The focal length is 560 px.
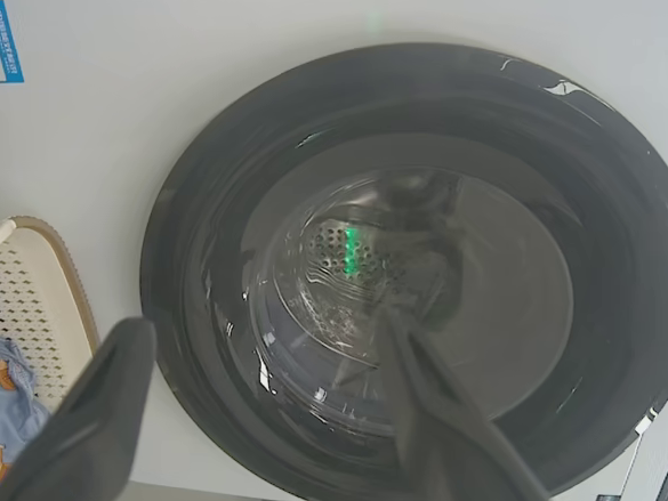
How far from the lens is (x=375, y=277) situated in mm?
553

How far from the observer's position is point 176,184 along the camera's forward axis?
1.503 ft

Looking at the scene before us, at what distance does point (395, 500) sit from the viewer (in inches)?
23.06

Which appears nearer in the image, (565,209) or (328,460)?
(565,209)

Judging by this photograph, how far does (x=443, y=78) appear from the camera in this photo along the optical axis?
39.6 cm

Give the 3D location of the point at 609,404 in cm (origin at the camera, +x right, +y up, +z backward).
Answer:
(23.4, -13.2, -51.4)

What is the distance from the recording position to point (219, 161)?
44.6 centimetres

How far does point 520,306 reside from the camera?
1.754ft

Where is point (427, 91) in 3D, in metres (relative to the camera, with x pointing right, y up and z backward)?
(0.065, 0.112, -0.404)

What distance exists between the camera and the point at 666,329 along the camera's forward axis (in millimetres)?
467

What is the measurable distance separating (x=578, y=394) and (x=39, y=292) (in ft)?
1.701

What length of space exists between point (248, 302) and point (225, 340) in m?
0.043

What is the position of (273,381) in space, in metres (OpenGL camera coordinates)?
(-0.062, -0.133, -0.580)

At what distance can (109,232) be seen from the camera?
0.527 meters

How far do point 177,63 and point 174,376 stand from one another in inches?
11.64

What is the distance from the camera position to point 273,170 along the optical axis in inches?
17.98

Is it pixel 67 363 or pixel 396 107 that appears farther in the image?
pixel 67 363

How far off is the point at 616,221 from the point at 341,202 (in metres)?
0.212

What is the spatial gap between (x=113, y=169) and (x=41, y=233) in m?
0.094

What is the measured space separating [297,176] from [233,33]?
0.403 ft

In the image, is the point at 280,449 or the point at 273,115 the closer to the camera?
the point at 273,115
